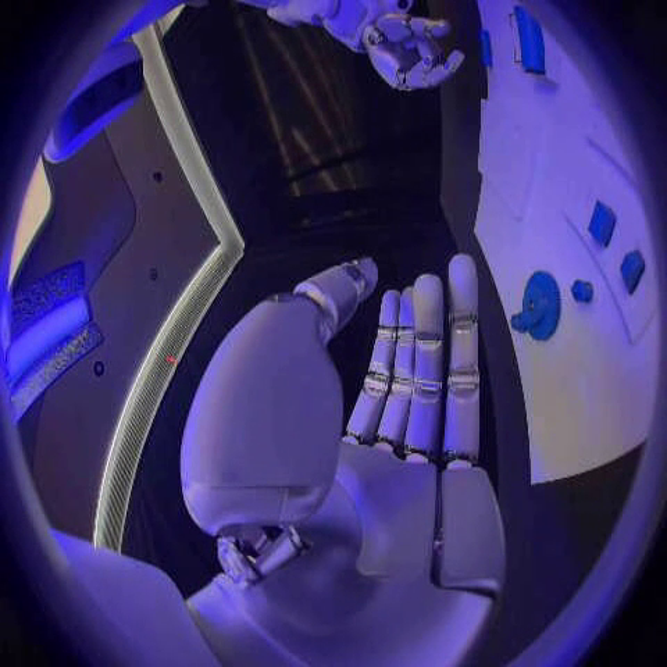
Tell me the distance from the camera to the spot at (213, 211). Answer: roughly 1.34 m
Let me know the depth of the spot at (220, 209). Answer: roughly 1.39 m
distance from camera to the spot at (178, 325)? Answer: roughly 1.10 m
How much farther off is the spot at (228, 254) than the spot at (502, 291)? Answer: roughly 1.23 m
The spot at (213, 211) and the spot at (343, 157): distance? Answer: roughly 1.20 m
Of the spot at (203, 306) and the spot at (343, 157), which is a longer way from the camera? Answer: the spot at (203, 306)
